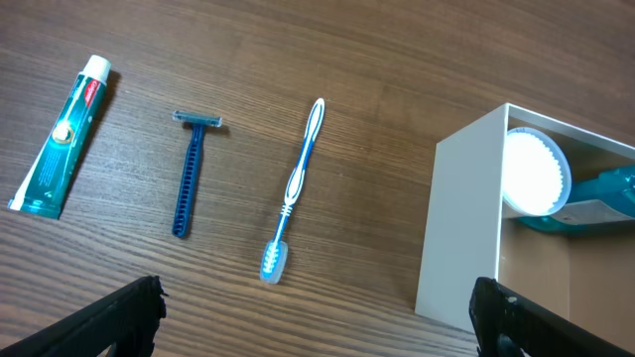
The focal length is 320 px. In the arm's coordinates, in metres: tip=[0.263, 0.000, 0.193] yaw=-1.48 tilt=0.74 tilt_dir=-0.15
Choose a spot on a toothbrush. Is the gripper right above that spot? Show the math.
Toothbrush: at (276, 251)
Where the gripper would land: (270, 273)
Offset right in the picture: about 0.005 m
Offset up in the picture: about 0.019 m
Picture right, in the arm's axes = (cos(yaw), sin(yaw)) = (cos(-1.48), sin(-1.48)) = (0.091, -0.996)
Picture up, in the arm's axes = (-sin(yaw), cos(yaw)) = (0.996, 0.091)
Move = offset right * picture right + offset up * picture up = 0.005 * (0.091, -0.996) + 0.019 * (0.996, 0.091) = (0.019, -0.003) m
Target = tip + move = (0.263, 0.000) + (0.019, -0.003) = (0.282, -0.003) m
Distance to move = sqrt(0.019^2 + (-0.003)^2) = 0.019 m
Lined up (within 0.02 m)? 0.019 < 0.02, so yes
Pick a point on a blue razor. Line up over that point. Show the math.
Blue razor: at (201, 120)
Where the gripper would land: (270, 273)
Offset right in the picture: about -0.068 m
Offset up in the picture: about 0.134 m
Picture right, in the arm's axes = (cos(yaw), sin(yaw)) = (cos(-1.48), sin(-1.48)) = (0.091, -0.996)
Picture up, in the arm's axes = (-sin(yaw), cos(yaw)) = (0.996, 0.091)
Move = offset right * picture right + offset up * picture up = -0.068 * (0.091, -0.996) + 0.134 * (0.996, 0.091) = (0.127, 0.080) m
Target = tip + move = (0.263, 0.000) + (0.127, 0.080) = (0.390, 0.080) m
Distance to move = sqrt(0.127^2 + 0.080^2) = 0.150 m
Already lined up (within 0.02 m)? 0.150 >= 0.02, so no
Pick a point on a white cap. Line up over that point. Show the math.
White cap: at (95, 70)
Where the gripper would land: (270, 273)
Offset right in the picture: about -0.160 m
Offset up in the picture: about 0.169 m
Picture right, in the arm's axes = (cos(yaw), sin(yaw)) = (cos(-1.48), sin(-1.48)) = (0.091, -0.996)
Picture up, in the arm's axes = (-sin(yaw), cos(yaw)) = (0.996, 0.091)
Move = offset right * picture right + offset up * picture up = -0.160 * (0.091, -0.996) + 0.169 * (0.996, 0.091) = (0.154, 0.175) m
Target = tip + move = (0.263, 0.000) + (0.154, 0.175) = (0.417, 0.175) m
Distance to move = sqrt(0.154^2 + 0.175^2) = 0.233 m
Already lined up (within 0.02 m)? 0.233 >= 0.02, so no
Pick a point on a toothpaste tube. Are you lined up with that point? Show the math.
Toothpaste tube: at (38, 199)
Where the gripper would land: (270, 273)
Offset right in the picture: about -0.189 m
Offset up in the picture: about 0.055 m
Picture right, in the arm's axes = (cos(yaw), sin(yaw)) = (cos(-1.48), sin(-1.48)) = (0.091, -0.996)
Picture up, in the arm's axes = (-sin(yaw), cos(yaw)) = (0.996, 0.091)
Move = offset right * picture right + offset up * picture up = -0.189 * (0.091, -0.996) + 0.055 * (0.996, 0.091) = (0.038, 0.193) m
Target = tip + move = (0.263, 0.000) + (0.038, 0.193) = (0.301, 0.193) m
Distance to move = sqrt(0.038^2 + 0.193^2) = 0.197 m
Lined up (within 0.02 m)? 0.197 >= 0.02, so no
